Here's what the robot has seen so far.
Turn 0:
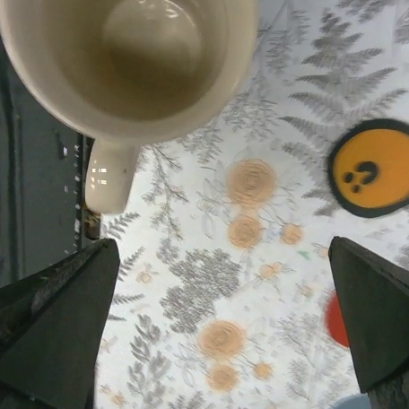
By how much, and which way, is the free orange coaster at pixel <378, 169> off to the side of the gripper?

12.6 centimetres right

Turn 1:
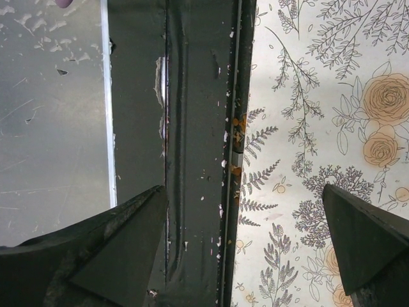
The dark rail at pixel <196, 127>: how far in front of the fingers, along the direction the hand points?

10.6 centimetres

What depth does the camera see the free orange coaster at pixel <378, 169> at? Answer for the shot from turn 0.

31.8 centimetres

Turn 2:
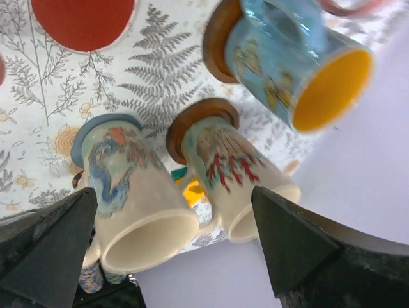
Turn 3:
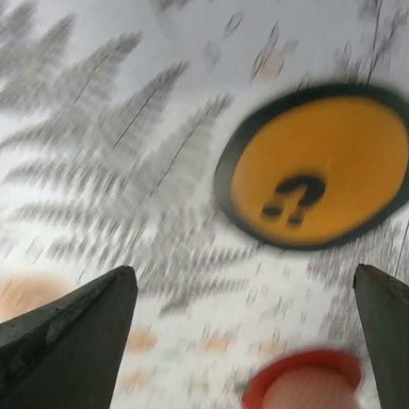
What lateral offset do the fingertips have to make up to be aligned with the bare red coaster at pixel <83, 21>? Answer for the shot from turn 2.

7.7 centimetres left

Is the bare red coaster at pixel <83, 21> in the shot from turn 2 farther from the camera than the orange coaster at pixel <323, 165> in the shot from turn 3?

yes

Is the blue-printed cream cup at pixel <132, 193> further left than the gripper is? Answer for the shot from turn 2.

yes

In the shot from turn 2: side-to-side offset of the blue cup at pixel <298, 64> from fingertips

9.7 centimetres right

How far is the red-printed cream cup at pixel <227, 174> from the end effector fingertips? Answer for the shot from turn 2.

16.0 centimetres

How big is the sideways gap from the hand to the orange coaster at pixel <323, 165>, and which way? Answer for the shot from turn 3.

3.3 centimetres right

